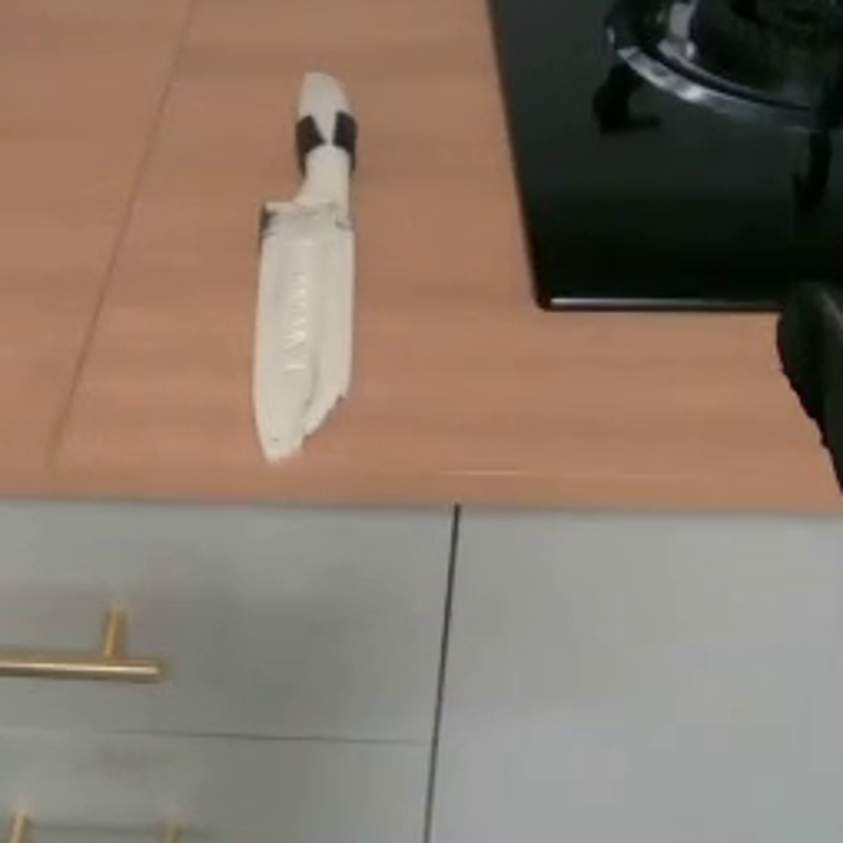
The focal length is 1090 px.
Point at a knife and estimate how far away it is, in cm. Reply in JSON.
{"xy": [303, 297], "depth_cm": 45.7}
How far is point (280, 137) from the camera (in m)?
0.582
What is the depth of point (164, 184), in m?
0.552
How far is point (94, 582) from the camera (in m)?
0.474
